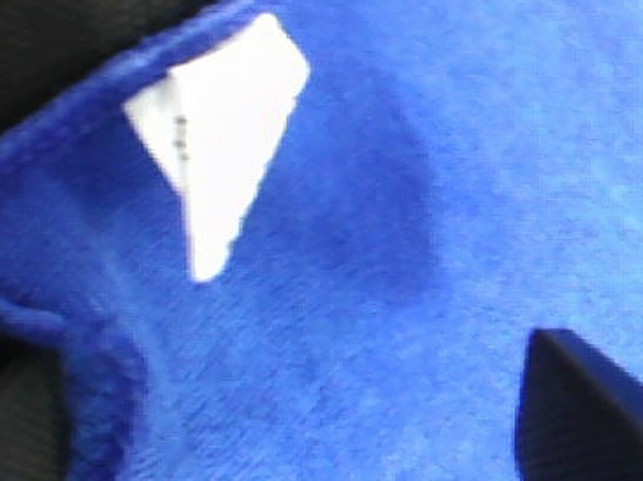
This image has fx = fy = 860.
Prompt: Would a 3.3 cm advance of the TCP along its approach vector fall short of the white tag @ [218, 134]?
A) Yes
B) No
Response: B

